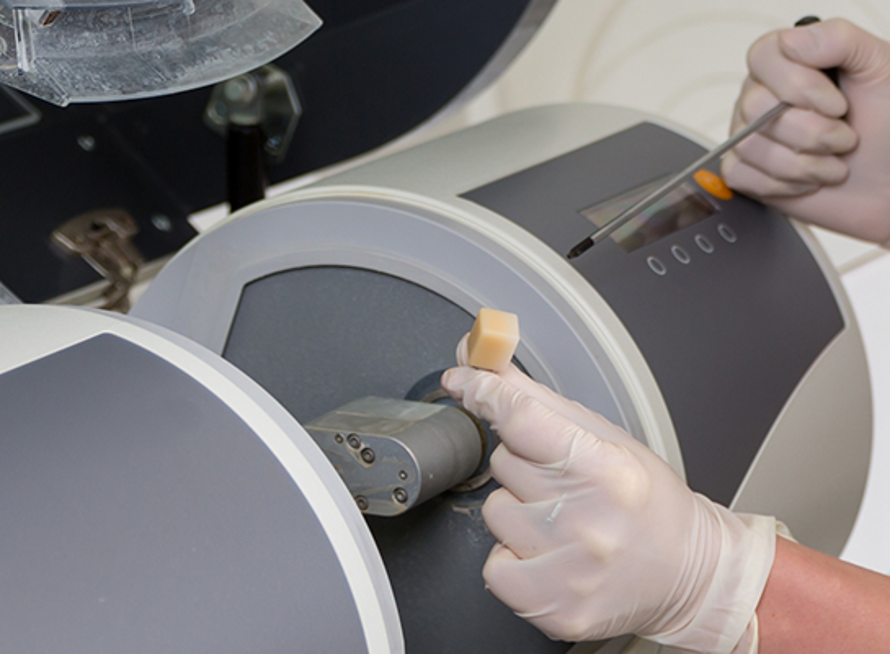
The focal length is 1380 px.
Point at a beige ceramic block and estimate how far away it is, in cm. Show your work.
Pixel: (493, 339)
Edges: (484, 368), (502, 311)
Span in pixels = sqrt((502 - 484)**2 + (368 - 311)**2) = 60 px
Real span ~ 3.3 cm
Depth = focal length * real span / span in pixels = 1380 * 3.3 / 60 = 75.9 cm
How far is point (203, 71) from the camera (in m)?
0.801
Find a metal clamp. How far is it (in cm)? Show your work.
Pixel: (105, 250)
Edges: (84, 215), (128, 309)
Span in pixels = sqrt((128 - 84)**2 + (309 - 215)**2) = 104 px
Real span ~ 9.3 cm
Depth = focal length * real span / span in pixels = 1380 * 9.3 / 104 = 123.4 cm
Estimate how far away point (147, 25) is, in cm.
77.7
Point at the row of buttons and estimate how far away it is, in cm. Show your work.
Pixel: (685, 254)
Edges: (650, 267), (732, 231)
Span in pixels = sqrt((732 - 650)**2 + (267 - 231)**2) = 90 px
Real span ~ 6.4 cm
Depth = focal length * real span / span in pixels = 1380 * 6.4 / 90 = 98.1 cm
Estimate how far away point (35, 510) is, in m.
0.671
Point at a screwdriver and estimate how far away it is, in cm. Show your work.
Pixel: (694, 164)
Edges: (570, 255), (818, 20)
Span in pixels = sqrt((818 - 570)**2 + (255 - 20)**2) = 342 px
Real span ~ 22.9 cm
Depth = focal length * real span / span in pixels = 1380 * 22.9 / 342 = 92.4 cm
